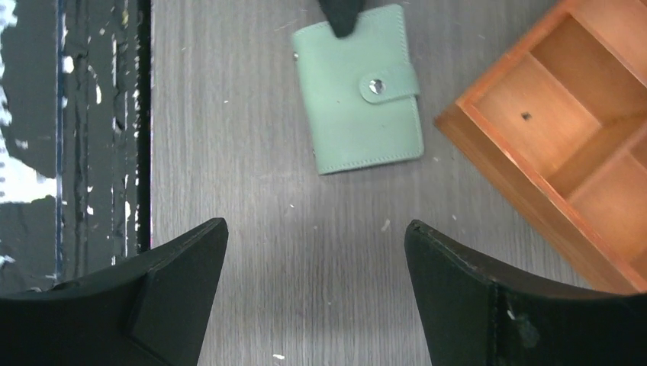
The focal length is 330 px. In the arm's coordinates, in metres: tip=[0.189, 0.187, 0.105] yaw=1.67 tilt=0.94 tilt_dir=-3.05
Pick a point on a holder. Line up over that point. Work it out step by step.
Holder: pixel (358, 91)
Where the gripper would land: (313, 220)
Error right in the image ≈ 0.032 m
Error up in the image ≈ 0.089 m
Image right, in the arm's axes = (cos(yaw), sin(yaw)) = (cos(1.67), sin(1.67)) = (-0.099, 0.995)
Image up, in the arm's axes = (-sin(yaw), cos(yaw)) = (-0.995, -0.099)
Move = error right × image right + error up × image up = 0.032 × (-0.099, 0.995) + 0.089 × (-0.995, -0.099) = (-0.092, 0.023) m
New position = tip + move = (0.189, 0.187) + (-0.092, 0.023) = (0.097, 0.210) m
Length of the move = √((-0.092)² + 0.023²) = 0.095 m
Lined up to begin with (within 0.02 m)? 0.095 ≥ 0.02, so no
